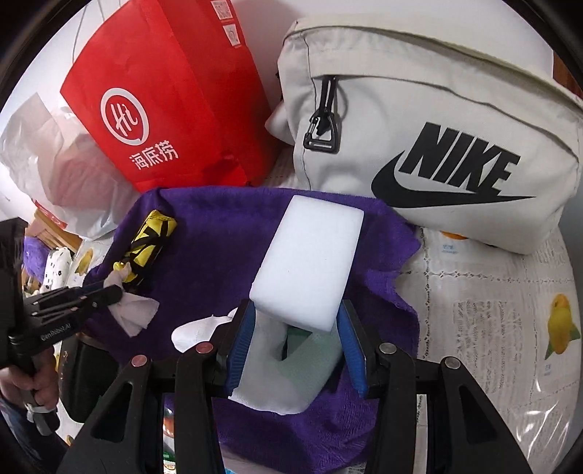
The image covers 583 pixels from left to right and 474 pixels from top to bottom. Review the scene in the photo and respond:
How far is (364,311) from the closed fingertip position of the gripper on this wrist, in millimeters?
41

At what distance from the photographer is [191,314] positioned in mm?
191

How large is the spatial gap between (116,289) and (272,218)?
181 mm

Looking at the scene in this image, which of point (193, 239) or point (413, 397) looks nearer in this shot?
point (413, 397)

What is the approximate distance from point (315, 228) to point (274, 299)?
4.9 centimetres

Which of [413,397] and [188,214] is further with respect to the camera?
[188,214]

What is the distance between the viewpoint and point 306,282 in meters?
0.12

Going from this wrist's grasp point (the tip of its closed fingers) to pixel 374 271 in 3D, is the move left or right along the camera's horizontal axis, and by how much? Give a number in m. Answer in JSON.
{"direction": "right", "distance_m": 0.048}

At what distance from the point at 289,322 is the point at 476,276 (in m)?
0.17

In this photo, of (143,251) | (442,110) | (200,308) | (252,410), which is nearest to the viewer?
(442,110)

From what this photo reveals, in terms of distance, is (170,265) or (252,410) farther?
(170,265)

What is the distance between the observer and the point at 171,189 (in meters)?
0.26

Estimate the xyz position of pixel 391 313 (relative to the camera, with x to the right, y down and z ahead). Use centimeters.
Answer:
(5.7, 3.9, 12.2)

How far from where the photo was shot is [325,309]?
0.355ft

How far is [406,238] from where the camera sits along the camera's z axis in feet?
0.51

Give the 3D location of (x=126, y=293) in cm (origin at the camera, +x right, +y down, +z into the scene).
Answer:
(-17.4, 4.7, 18.0)

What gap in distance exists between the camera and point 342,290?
0.11 meters

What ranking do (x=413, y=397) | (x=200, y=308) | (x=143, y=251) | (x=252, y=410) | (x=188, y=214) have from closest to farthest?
(x=413, y=397) → (x=252, y=410) → (x=200, y=308) → (x=143, y=251) → (x=188, y=214)

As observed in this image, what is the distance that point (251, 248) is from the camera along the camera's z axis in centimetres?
21.2

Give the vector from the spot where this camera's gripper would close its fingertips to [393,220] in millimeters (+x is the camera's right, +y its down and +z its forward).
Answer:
(73, -57, 29)

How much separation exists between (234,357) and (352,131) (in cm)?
16.0

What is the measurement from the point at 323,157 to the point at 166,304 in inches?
8.29

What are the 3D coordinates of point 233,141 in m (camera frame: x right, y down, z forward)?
(-0.062, -0.106, 0.200)

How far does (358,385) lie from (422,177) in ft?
0.46

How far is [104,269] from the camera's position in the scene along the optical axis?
0.729 ft

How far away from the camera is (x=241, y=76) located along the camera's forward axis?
18.3 centimetres

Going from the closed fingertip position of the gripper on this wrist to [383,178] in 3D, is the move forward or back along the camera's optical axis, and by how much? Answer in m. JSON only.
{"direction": "forward", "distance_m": 0.025}
